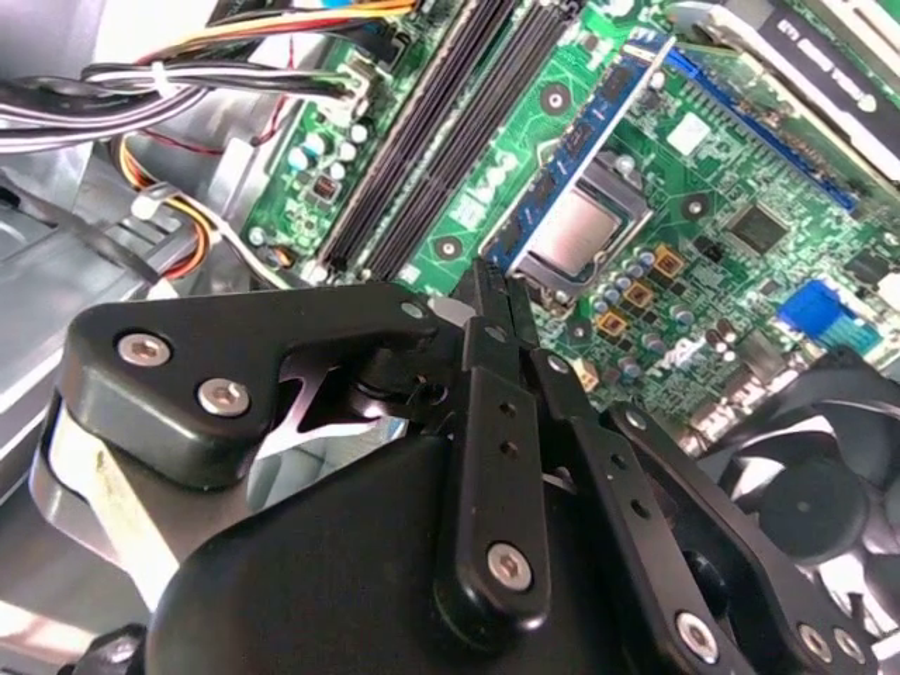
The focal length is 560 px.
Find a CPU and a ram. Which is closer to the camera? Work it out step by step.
CPU: at (580, 234), depth ≈ 23.5 cm
Ram: at (588, 139), depth ≈ 17.4 cm
Compare the depths: 17.4 < 23.5
Answer: ram
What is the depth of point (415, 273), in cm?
25.5
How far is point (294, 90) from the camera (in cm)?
17.8
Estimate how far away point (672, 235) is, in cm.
24.1
